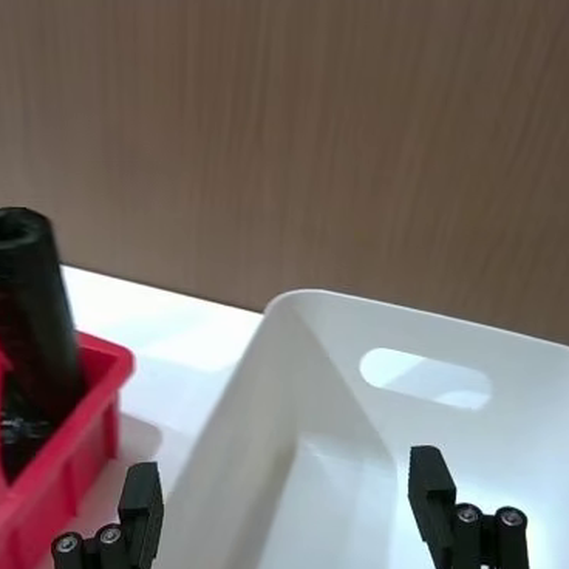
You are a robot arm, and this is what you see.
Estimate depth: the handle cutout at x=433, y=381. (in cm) Around 37.1 cm.
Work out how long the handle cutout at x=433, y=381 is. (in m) Around 0.080 m.
